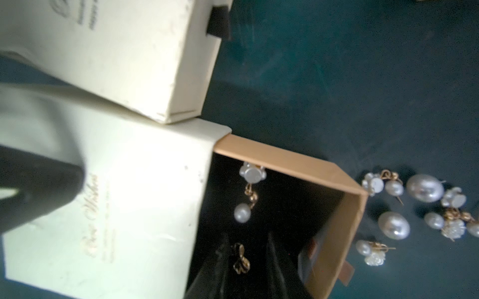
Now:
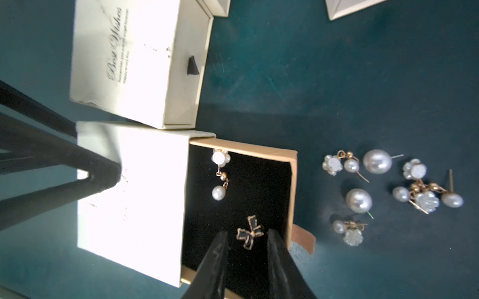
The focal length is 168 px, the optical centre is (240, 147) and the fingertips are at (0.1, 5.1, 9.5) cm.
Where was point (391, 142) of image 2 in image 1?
[438, 166]
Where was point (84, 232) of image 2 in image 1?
[19, 260]
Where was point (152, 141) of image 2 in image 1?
[148, 141]
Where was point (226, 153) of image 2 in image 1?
[263, 169]
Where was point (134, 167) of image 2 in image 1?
[111, 176]
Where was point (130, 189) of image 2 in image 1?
[104, 206]
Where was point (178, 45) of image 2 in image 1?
out of view
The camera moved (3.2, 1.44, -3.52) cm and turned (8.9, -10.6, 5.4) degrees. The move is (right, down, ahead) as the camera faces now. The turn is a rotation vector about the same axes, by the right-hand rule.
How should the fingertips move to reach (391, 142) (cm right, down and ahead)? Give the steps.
Match in image 1: (438, 166)
Lens distortion: small
Corrected for the turn = (438, 166) rotated by (-8.9, 10.6, -5.4) degrees = (545, 176)
Shift in x = 545 - 391 = 154 px
Pixels from centre = 545 - 240 = 305 px
Depth = (focal length · move right - pixels from centre · move ahead) / shift = (168 · 3.2 - 305 · (-3.52)) / 154 = (537.6 - (-1073.6)) / 154 = 1611.2 / 154 = 10.5 cm
Right of the camera = (x - centre x) · depth / focal length = (391 - 240) · 10.5 / 168 = 9.4 cm
Down from the camera = (y - centre y) · depth / focal length = (142 - 147) · 10.5 / 168 = -0.3 cm
From the fingertips = (right, down, depth) - fingertips = (9.4, -0.3, 10.5) - (0.1, 5.1, 9.5) = (9.3, -5.4, 1.0) cm
Between the fingers? no
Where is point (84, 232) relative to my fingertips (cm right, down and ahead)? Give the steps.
Match in image 1: (19, 260)
Lens distortion: small
Corrected for the turn = (19, 260) rotated by (-8.9, 10.6, -5.4) degrees = (80, 293)
Shift in y = 293 - 232 = 61 px
Pixels from centre = 293 - 147 = 146 px
Depth = (focal length · move down - pixels from centre · move ahead) / shift = (168 · 1.44 - 146 · (-3.52)) / 61 = (241.92 - (-513.92)) / 61 = 755.84 / 61 = 12.4 cm
Right of the camera ≈ -11.6 cm
Down from the camera ≈ 5.9 cm
From the fingertips = (right, down, depth) - fingertips = (-11.6, 5.9, 12.4) - (0.1, 5.1, 9.5) = (-11.7, 0.8, 2.9) cm
Between the fingers? no
